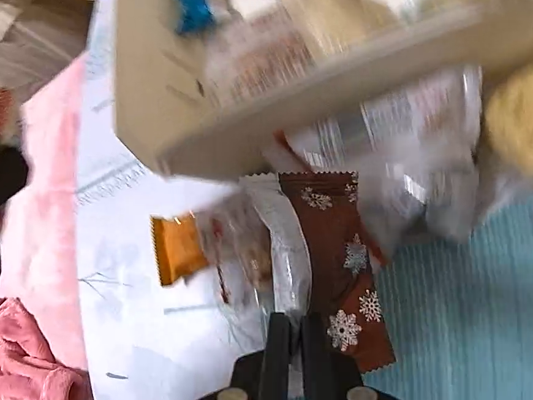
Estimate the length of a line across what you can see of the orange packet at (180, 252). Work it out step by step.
Actual size ≈ 4.5 cm
Endpoints: (174, 217), (185, 278)
Size in the image = sqrt((185 - 174)^2 + (278 - 217)^2) = 62 px
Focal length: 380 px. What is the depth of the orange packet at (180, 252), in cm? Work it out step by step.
Depth = focal length * actual size / size in the image = 380 * 4.5 / 62 = 27.6 cm
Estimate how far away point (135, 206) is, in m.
0.313
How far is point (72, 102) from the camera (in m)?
0.589
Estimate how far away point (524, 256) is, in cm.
18.9
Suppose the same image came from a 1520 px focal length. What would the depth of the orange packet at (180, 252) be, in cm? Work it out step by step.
Depth = focal length * actual size / size in the image = 1520 * 4.5 / 62 = 110.3 cm
